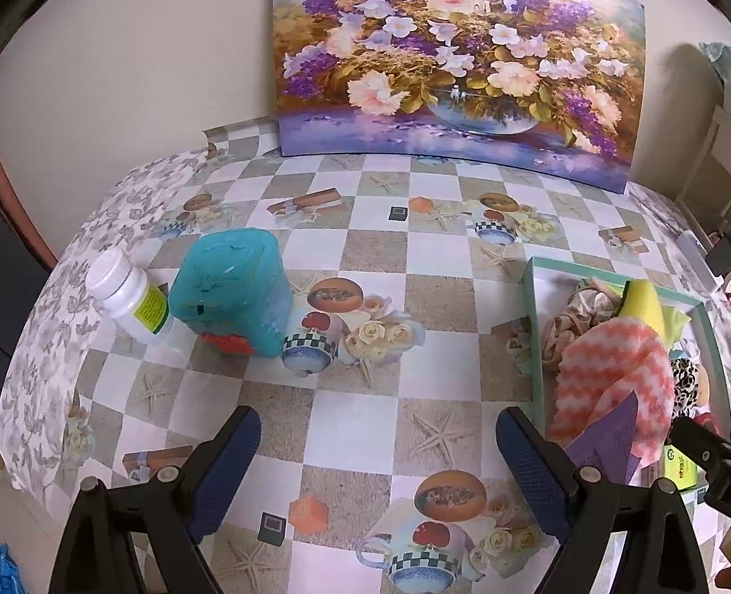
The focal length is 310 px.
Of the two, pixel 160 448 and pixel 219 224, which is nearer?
pixel 160 448

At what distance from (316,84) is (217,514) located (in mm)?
502

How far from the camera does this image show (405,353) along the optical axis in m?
0.256

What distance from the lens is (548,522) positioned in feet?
0.190

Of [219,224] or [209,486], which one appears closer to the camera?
[209,486]

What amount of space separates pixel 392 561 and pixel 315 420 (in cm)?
12.6

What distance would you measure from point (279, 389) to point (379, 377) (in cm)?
8.4

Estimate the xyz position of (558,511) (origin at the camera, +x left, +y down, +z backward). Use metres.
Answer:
(-0.051, 0.055, -0.055)

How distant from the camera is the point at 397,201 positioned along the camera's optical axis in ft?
1.223

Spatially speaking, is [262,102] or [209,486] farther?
[262,102]

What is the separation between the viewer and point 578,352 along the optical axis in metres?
0.190

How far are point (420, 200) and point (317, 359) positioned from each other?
23.5cm

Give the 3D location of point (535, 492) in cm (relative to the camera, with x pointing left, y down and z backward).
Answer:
(-5.1, 5.8, -7.0)

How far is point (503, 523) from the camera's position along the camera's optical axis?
166mm

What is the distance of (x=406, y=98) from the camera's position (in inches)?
15.22

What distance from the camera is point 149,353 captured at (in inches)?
10.66

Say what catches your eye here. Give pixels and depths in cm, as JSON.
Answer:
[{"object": "teal container", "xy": [231, 290], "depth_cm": 19.7}, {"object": "floral painting", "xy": [459, 63], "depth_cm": 33.8}, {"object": "white pill bottle", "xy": [127, 301], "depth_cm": 22.6}]

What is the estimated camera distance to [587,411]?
177 mm
